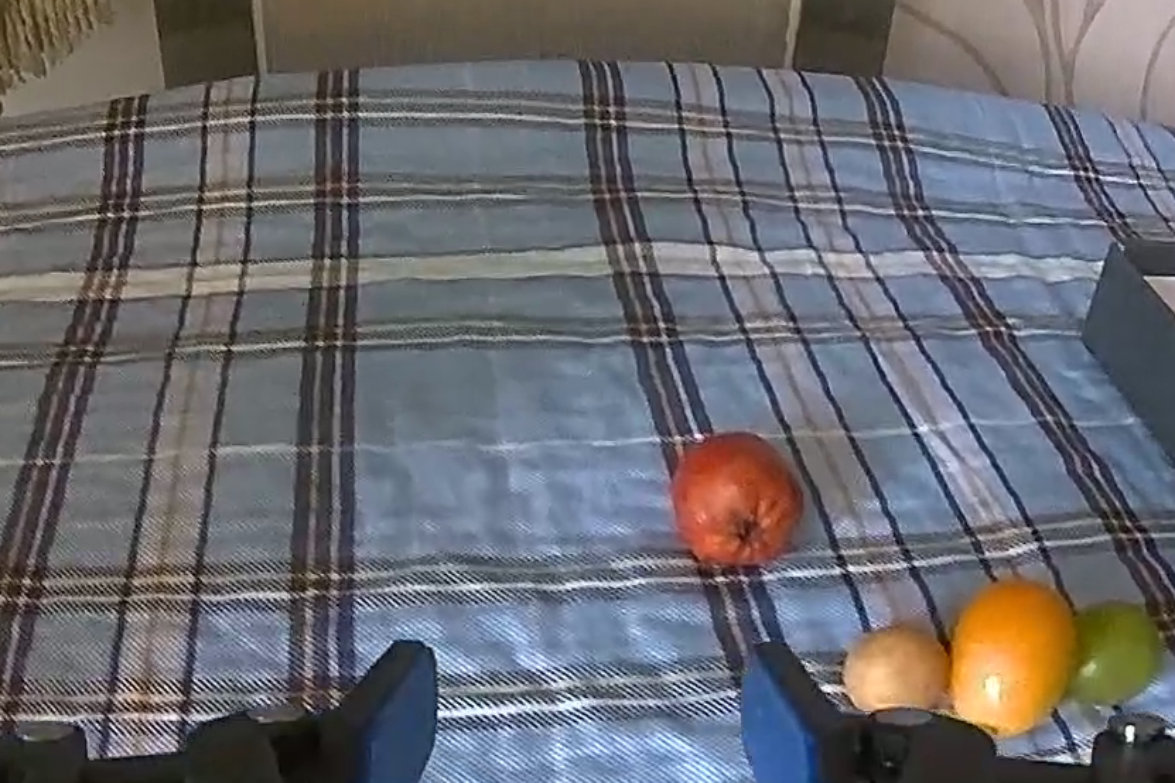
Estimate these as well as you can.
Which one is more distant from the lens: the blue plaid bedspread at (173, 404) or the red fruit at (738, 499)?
the blue plaid bedspread
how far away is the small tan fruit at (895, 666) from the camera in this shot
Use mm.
about 233 millimeters
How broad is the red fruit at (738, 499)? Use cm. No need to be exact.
about 3 centimeters
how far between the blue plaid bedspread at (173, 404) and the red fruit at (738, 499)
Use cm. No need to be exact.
about 17 centimeters
